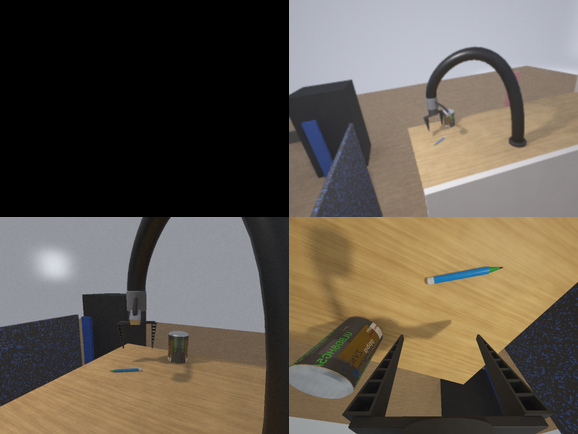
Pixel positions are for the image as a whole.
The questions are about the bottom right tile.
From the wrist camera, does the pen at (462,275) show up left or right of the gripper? Confirmed: right.
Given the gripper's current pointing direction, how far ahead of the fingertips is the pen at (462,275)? I'd say 1.9 in.
